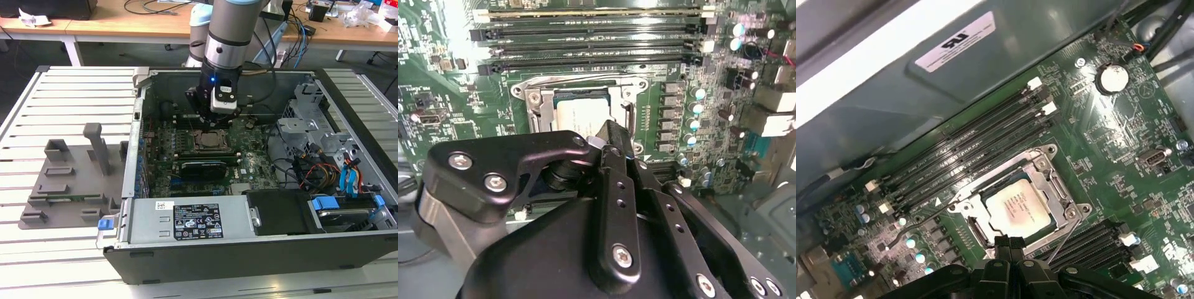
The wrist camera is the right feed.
From this vantage point, how far off is the round coin battery seen at (x=1112, y=77)?
18.4 centimetres.

From this vantage point, how far off is the thin metal lever seen at (x=1065, y=238)?
20.5 centimetres.

From this vantage point, how far off is point (x=1138, y=239)?
19.3 centimetres.

From this vantage point, how far off is point (x=1123, y=227)?
18.3 centimetres.

From this vantage point, how far off is the cpu seen at (x=1018, y=209)?
19.7 centimetres.

